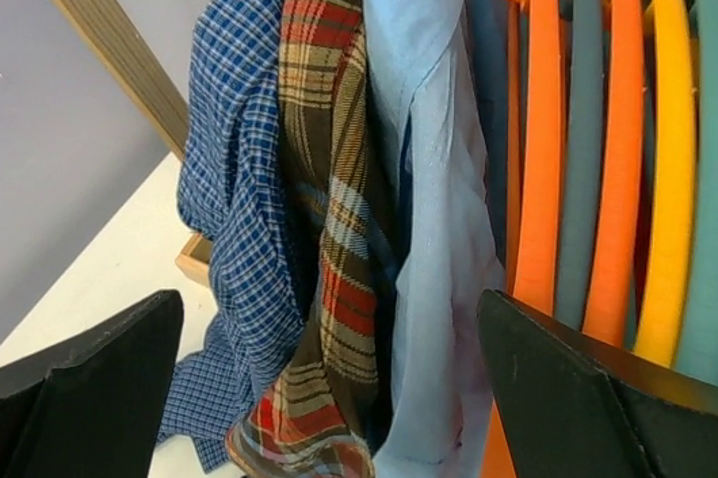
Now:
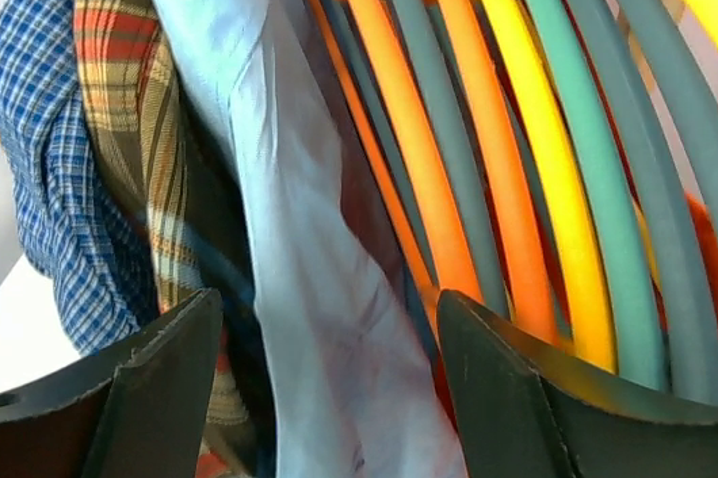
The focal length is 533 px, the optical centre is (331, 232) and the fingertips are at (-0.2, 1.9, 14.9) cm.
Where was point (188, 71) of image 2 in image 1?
[379, 63]
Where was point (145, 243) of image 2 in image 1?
[303, 210]
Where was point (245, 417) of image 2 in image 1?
[375, 379]
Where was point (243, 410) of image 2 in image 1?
[374, 373]
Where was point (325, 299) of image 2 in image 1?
[462, 287]
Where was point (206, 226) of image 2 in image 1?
[374, 204]
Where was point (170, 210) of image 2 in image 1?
[353, 183]
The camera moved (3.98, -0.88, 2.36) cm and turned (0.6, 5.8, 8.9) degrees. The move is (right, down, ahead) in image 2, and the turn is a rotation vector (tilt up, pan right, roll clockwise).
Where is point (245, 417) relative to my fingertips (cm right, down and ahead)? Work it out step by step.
Same point in image 1: (375, 379)
Lens distortion: small
With the camera's turn undone = (375, 379) rotated by (-0.6, -5.8, -8.9) degrees = (344, 380)
Disparity in x = 344 - 245 = 99 px
Pixels from centre = 344 - 331 = 13 px
Depth = (focal length * move right - pixels from centre * move ahead) / disparity = (533 * 3.98 - 13 * 2.36) / 99 = (2121.34 - 30.68) / 99 = 2090.66 / 99 = 21.1 cm
Right of the camera = (x - centre x) * depth / focal length = (245 - 331) * 21.1 / 533 = -3.4 cm
Down from the camera = (y - centre y) * depth / focal length = (417 - 232) * 21.1 / 533 = 7.3 cm
From the fingertips = (right, down, depth) - fingertips = (-3.4, 7.3, 21.1) - (-0.2, 1.9, 14.9) = (-3.2, 5.4, 6.2) cm
Between the fingers? no
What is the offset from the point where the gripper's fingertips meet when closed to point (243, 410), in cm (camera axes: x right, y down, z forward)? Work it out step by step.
Same point in image 1: (374, 373)
Lens distortion: small
With the camera's turn undone = (374, 373) rotated by (-0.6, -5.8, -8.9) degrees = (342, 374)
Disparity in x = 342 - 243 = 99 px
Pixels from centre = 342 - 331 = 11 px
Depth = (focal length * move right - pixels from centre * move ahead) / disparity = (533 * 3.98 - 11 * 2.36) / 99 = (2121.34 - 25.96) / 99 = 2095.38 / 99 = 21.2 cm
Right of the camera = (x - centre x) * depth / focal length = (243 - 331) * 21.2 / 533 = -3.5 cm
Down from the camera = (y - centre y) * depth / focal length = (410 - 232) * 21.2 / 533 = 7.1 cm
From the fingertips = (right, down, depth) - fingertips = (-3.5, 7.1, 21.2) - (-0.2, 1.9, 14.9) = (-3.3, 5.2, 6.3) cm
Between the fingers? no
